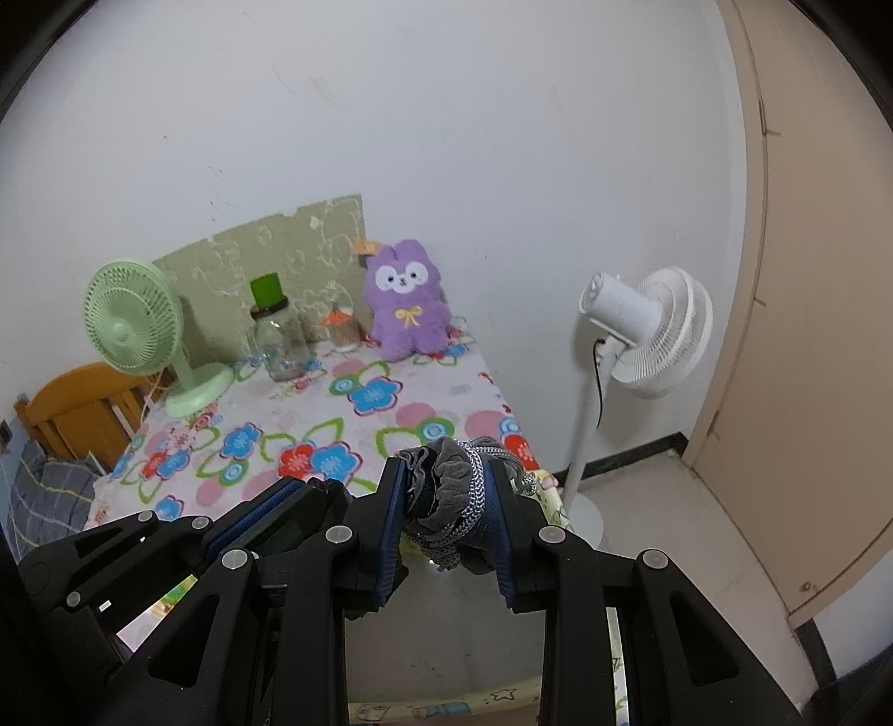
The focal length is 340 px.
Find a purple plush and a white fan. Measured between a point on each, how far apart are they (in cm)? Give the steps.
Purple plush: pixel (401, 291), depth ≈ 55.7 cm
White fan: pixel (658, 324), depth ≈ 56.4 cm
Gap across the image ≈ 48.7 cm
Depth gap = 56.4 - 55.7 = 0.7 cm
Total distance = sqrt(gap across the image^2 + depth gap^2) = sqrt(48.7^2 + 0.7^2) = 48.7 cm
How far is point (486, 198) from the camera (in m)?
0.593
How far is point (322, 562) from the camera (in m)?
0.067
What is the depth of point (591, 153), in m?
0.555
